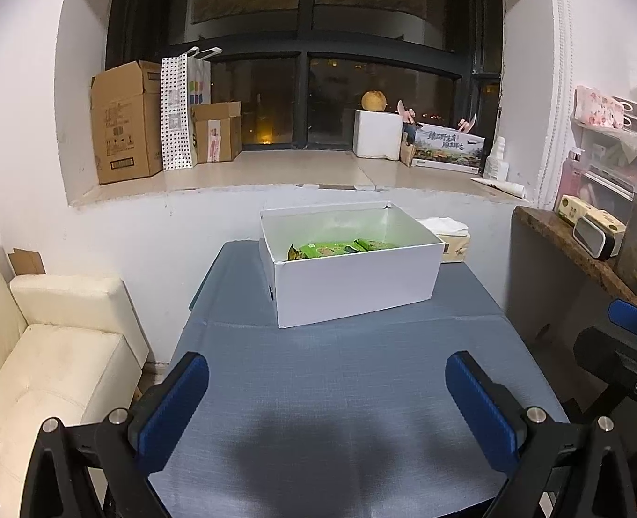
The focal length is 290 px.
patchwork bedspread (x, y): no patchwork bedspread in this image
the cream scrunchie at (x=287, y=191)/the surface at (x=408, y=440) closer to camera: no cream scrunchie in view
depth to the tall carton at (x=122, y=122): 67.9 centimeters
